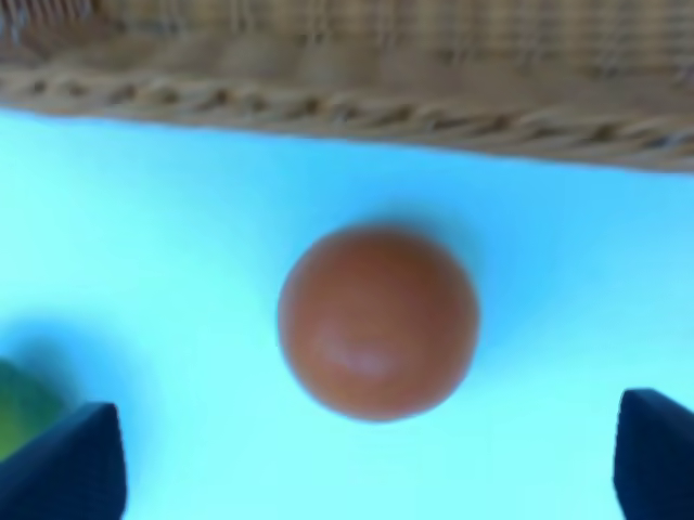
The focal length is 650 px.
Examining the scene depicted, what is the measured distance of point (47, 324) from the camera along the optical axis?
0.815 feet

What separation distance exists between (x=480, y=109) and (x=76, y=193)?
6.14 inches

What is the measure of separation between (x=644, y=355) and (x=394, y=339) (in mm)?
103

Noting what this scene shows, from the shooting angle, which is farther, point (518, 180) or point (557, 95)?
point (518, 180)

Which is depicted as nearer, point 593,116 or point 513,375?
point 593,116

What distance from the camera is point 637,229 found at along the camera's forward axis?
0.767 feet

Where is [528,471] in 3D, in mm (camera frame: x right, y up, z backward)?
(66, -75, -239)

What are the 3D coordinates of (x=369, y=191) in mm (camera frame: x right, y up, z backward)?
(8, 27, -239)

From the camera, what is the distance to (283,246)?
242 mm

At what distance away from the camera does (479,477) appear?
0.241 metres

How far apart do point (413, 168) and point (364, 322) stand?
72mm

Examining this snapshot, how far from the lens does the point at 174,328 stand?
0.246m

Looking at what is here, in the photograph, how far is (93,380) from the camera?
24.8cm

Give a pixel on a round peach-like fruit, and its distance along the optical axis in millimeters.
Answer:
(378, 321), 192 millimeters

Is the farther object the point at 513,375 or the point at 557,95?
the point at 513,375

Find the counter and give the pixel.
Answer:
(164, 239)

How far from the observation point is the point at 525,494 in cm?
24.0

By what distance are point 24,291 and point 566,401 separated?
0.204 metres

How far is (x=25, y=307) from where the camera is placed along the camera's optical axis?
9.78 inches

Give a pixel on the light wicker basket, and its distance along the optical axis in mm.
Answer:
(347,103), 170 mm
